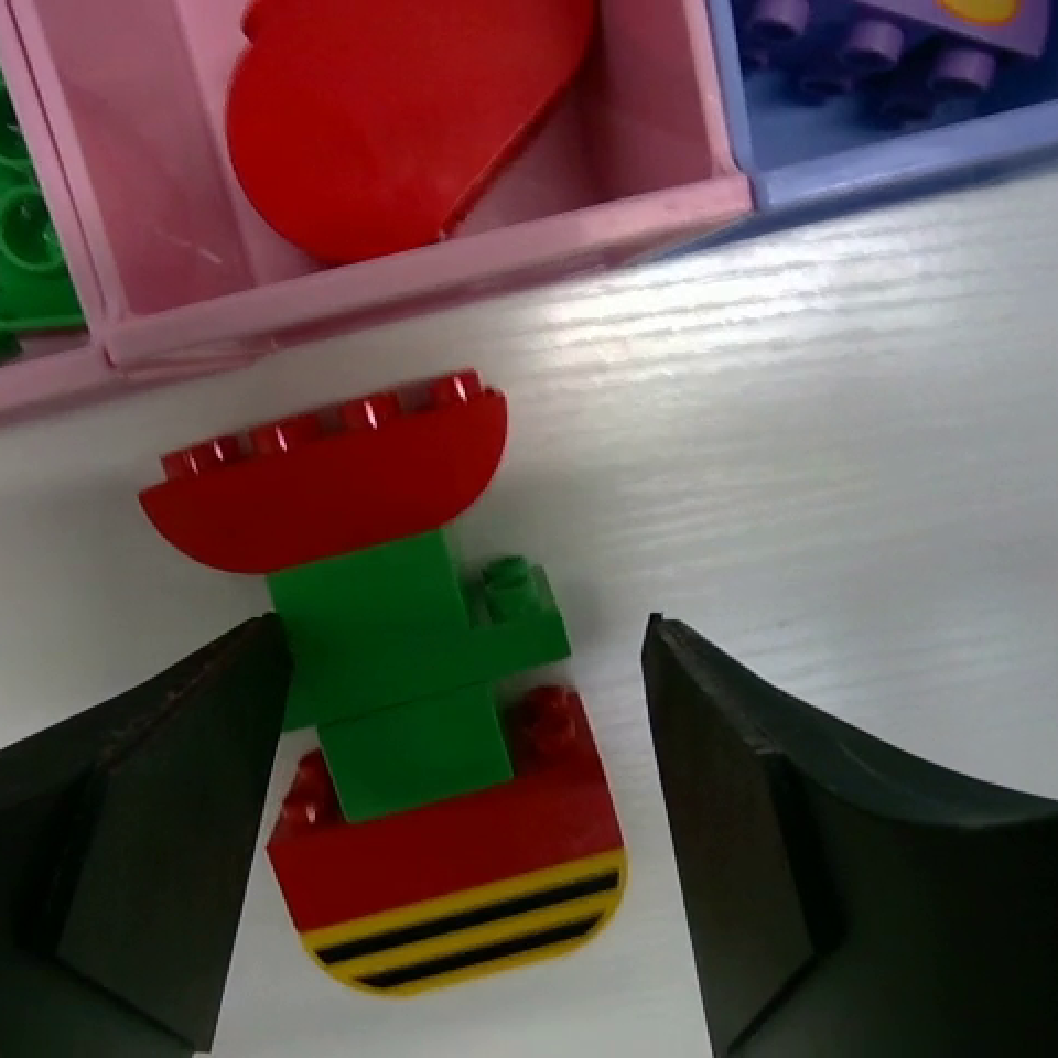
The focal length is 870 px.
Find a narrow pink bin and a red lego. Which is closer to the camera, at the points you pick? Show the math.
Narrow pink bin: pixel (117, 56), depth ≈ 11.4 cm
Red lego: pixel (395, 468), depth ≈ 14.3 cm
Compare the depths: 11.4 < 14.3
Closer: narrow pink bin
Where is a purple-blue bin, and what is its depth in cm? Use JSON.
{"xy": [860, 100], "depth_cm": 15.9}
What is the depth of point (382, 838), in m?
0.156
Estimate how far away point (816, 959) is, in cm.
7.1
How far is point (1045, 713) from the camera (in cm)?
19.1
